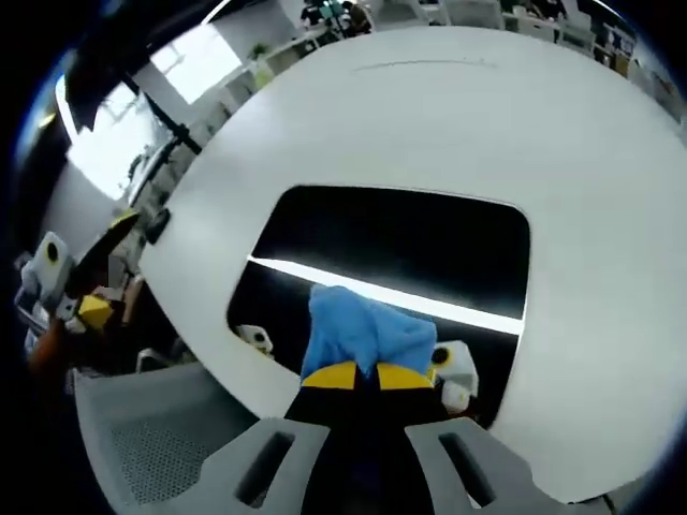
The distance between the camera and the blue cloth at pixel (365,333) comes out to 108mm.
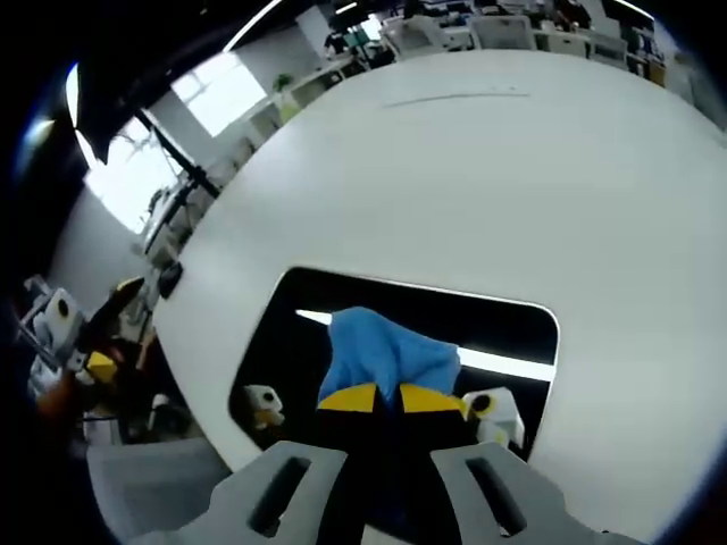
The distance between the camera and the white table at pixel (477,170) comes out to 197mm.
